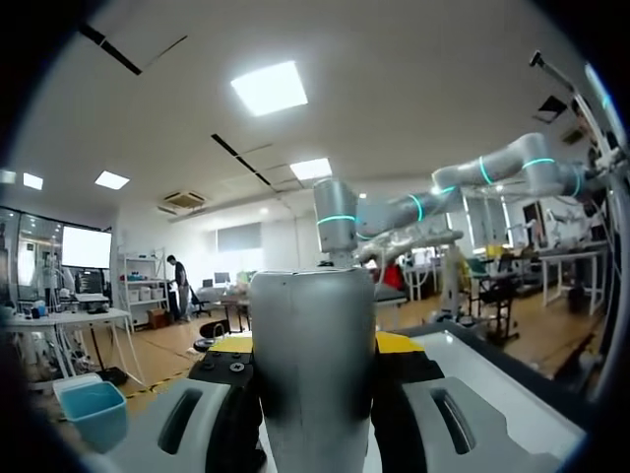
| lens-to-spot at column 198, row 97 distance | 1.35 m |
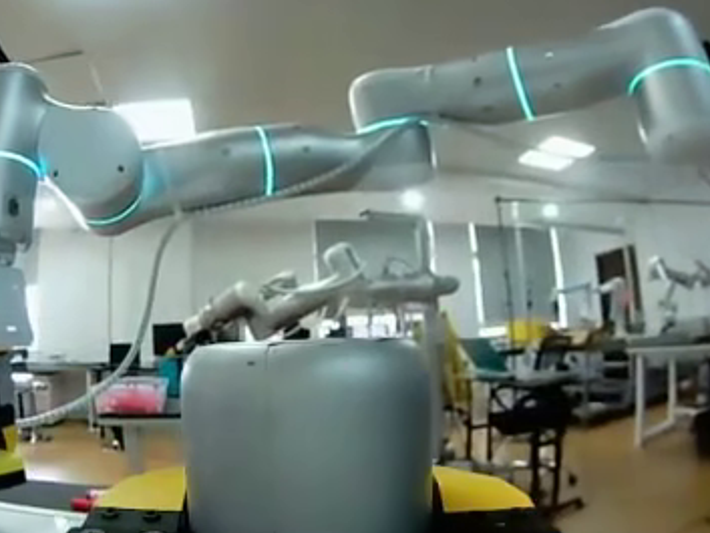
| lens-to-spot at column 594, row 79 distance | 0.41 m |
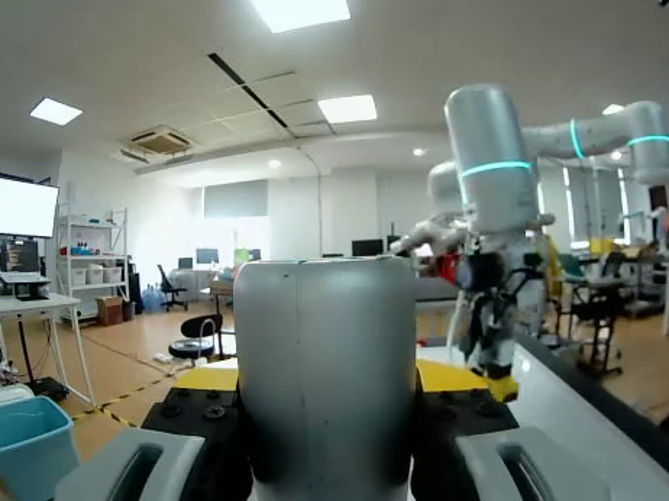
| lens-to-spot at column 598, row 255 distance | 3.13 m |
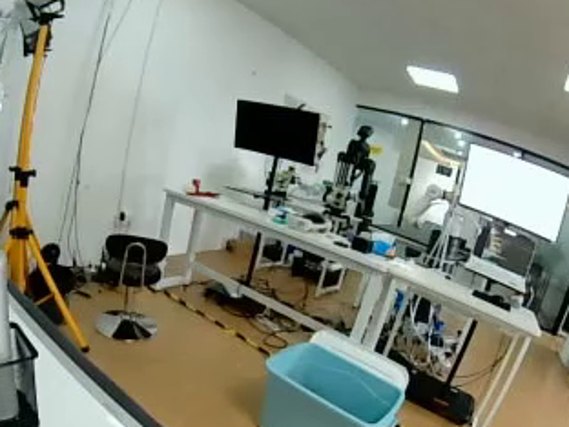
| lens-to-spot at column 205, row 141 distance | 3.51 m |
